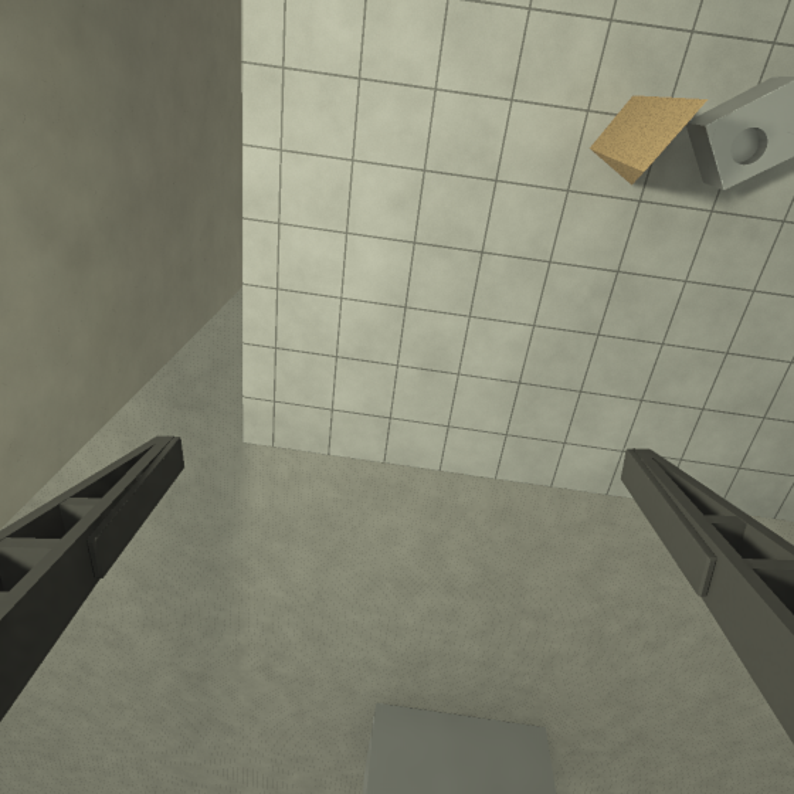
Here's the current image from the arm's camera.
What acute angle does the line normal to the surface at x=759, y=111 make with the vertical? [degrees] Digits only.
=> 0
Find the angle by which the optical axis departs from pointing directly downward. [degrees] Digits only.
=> 28
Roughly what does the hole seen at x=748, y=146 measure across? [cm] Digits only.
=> 2.3
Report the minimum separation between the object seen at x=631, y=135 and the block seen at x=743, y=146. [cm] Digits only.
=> 0.8
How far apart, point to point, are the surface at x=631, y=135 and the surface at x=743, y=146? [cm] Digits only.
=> 9.9
